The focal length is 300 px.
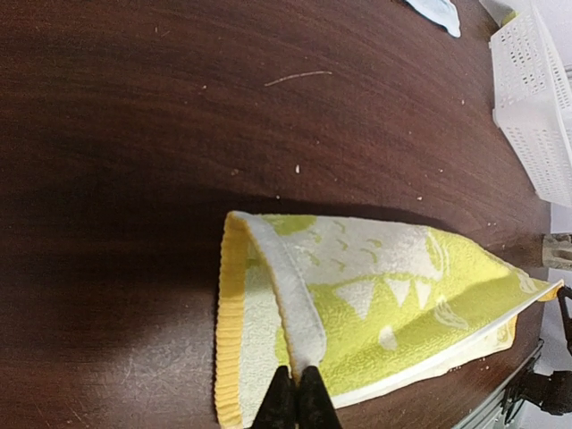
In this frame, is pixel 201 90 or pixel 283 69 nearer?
pixel 201 90

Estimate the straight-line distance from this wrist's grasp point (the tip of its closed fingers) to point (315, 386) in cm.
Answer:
1.8

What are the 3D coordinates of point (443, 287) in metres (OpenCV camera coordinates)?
(0.110, 0.047, 0.199)

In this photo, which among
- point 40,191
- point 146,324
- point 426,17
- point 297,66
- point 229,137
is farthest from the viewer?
point 426,17

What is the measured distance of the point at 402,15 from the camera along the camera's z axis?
24.2 cm

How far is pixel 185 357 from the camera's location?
139mm

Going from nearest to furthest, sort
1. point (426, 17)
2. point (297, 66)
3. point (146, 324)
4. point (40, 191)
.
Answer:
point (40, 191) < point (146, 324) < point (297, 66) < point (426, 17)

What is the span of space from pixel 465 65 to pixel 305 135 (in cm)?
29.1

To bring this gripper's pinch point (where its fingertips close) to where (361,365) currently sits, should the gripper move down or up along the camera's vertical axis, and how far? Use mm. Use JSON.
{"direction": "down", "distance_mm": 19}

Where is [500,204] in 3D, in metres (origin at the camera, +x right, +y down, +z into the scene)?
(0.281, -0.026, 0.344)

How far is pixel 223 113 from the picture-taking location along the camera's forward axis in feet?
0.50

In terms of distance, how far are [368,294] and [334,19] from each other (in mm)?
199

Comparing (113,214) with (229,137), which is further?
(229,137)

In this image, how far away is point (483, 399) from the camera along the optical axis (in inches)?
13.93

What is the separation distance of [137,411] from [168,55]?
7.48 inches

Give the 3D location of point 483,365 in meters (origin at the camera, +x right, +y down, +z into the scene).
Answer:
(0.269, 0.201, 0.335)

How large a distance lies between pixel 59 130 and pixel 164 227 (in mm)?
72

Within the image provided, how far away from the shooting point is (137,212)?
5.09 inches

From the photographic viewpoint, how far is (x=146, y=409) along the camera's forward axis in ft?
0.41

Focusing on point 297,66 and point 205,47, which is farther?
point 297,66

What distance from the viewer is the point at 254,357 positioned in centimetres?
15.5

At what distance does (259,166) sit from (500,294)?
0.762 feet

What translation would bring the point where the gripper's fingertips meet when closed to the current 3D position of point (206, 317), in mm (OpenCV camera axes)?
(-47, -4, 53)

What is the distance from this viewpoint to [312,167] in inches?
7.12

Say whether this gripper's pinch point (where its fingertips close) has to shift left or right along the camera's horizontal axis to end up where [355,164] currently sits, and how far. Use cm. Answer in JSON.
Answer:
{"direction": "right", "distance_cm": 4.1}

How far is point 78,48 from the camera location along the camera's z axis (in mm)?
108

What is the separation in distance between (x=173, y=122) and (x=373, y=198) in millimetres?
140
